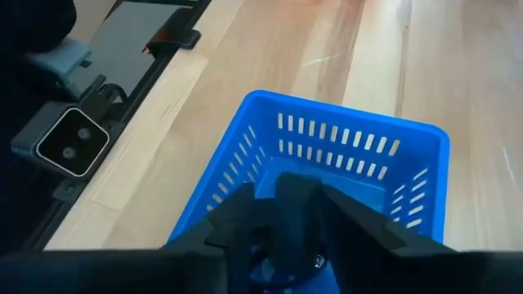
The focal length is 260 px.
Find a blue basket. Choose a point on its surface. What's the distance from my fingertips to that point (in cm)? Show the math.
Where the fingertips would meet: at (287, 191), depth ≈ 10.9 cm
Blue basket: at (374, 154), depth ≈ 16.1 cm
Forward = object depth − fingertip depth = 16.1 − 10.9 = 5.2 cm
Right of the fingertips ≈ 5.9 cm
Down from the fingertips ≈ -1.3 cm
Total distance = √(forward² + right² + down²) = √(5.2² + 5.9² + (-1.3)²) = 8.0 cm
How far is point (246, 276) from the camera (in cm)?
8.6
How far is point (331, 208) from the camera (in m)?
0.09
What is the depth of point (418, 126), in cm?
13.6
